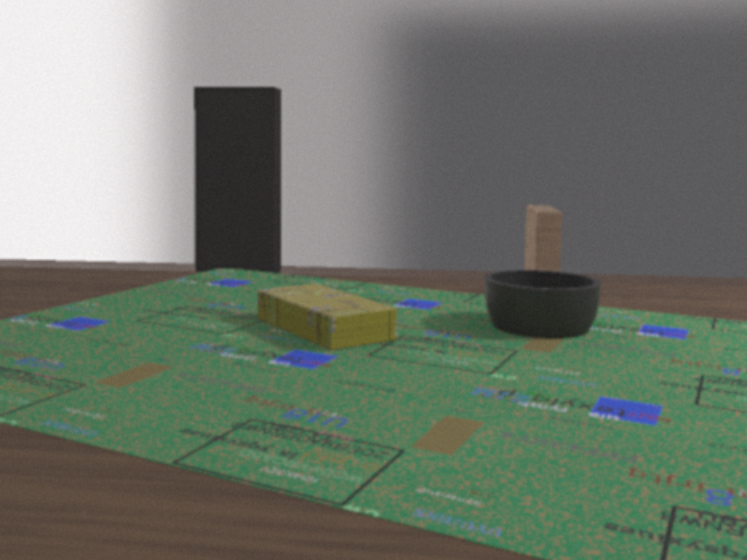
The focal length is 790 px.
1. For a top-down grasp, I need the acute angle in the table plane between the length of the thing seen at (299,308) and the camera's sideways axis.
55°.
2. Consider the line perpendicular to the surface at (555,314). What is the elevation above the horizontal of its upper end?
9°.
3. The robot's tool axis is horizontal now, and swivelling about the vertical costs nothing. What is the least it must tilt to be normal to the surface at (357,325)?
0°.
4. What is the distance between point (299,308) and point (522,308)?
13.9 centimetres.
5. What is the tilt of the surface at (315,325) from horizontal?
90°.
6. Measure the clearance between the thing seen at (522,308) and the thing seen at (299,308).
6.9 centimetres.
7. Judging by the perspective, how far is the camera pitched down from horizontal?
10°.
